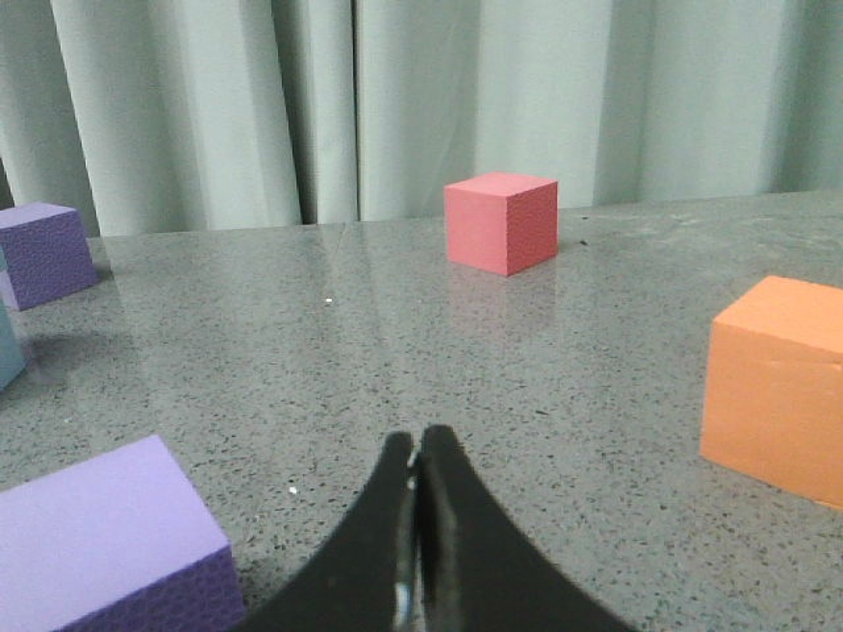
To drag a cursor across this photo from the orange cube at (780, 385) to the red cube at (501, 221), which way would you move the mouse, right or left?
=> left
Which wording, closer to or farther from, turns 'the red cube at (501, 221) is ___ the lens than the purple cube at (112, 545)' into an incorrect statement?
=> closer to
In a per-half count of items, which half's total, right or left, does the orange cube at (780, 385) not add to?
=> left
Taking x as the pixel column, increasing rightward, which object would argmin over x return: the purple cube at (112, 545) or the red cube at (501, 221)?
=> the purple cube
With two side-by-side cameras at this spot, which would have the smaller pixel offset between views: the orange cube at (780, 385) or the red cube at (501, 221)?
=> the red cube
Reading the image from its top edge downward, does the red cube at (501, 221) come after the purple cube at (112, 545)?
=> no
